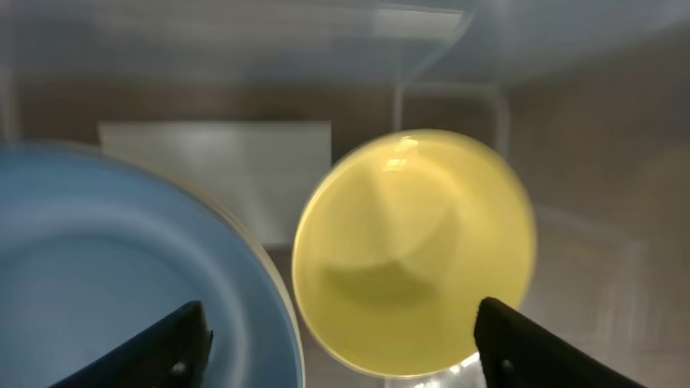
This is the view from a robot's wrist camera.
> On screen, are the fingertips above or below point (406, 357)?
The fingertips appear above point (406, 357) in the image.
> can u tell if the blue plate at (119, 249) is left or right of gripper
Confirmed: left.
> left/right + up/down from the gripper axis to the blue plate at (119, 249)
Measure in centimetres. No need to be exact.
You'd move 11 cm to the left and 3 cm down.
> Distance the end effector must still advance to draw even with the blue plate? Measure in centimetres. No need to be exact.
Estimated 7 cm.
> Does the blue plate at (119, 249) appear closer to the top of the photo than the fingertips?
Yes.
